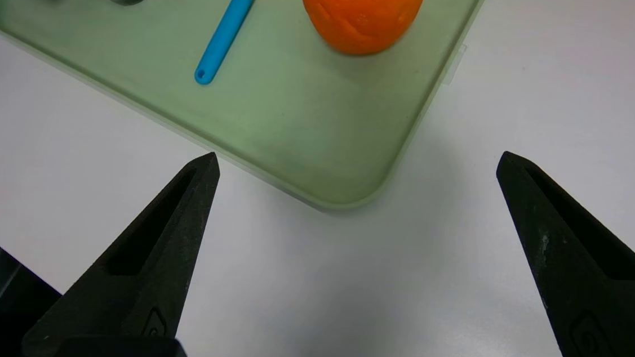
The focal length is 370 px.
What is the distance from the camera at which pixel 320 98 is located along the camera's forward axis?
0.251 m

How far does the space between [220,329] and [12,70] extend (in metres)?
0.286

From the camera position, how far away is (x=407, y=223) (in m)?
0.224

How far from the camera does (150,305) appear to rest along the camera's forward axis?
0.072 meters

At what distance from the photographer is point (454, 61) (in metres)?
0.240

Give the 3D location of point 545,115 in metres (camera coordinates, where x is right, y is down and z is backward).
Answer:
(0.141, -0.039, -0.221)

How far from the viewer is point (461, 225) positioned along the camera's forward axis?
0.218 meters

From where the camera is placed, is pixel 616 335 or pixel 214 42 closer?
pixel 616 335

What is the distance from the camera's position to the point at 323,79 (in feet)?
0.832

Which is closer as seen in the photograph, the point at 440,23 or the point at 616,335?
the point at 616,335

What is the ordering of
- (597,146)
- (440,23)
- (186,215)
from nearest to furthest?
(186,215), (597,146), (440,23)

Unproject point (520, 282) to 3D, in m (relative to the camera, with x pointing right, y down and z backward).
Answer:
(0.116, 0.060, -0.205)

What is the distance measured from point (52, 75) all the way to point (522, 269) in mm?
378

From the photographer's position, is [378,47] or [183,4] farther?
[183,4]

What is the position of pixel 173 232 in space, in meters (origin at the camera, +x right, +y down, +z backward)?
(-0.032, 0.012, -0.083)

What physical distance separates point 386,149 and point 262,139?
8.5cm

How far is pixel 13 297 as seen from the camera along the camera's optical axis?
15.43 inches

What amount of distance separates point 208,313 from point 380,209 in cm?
13.0

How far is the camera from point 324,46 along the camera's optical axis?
0.259 m

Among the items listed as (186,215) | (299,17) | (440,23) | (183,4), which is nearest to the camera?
(186,215)

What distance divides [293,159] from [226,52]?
0.099m

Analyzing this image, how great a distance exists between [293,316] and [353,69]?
6.58 inches

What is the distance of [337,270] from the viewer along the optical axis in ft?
0.744
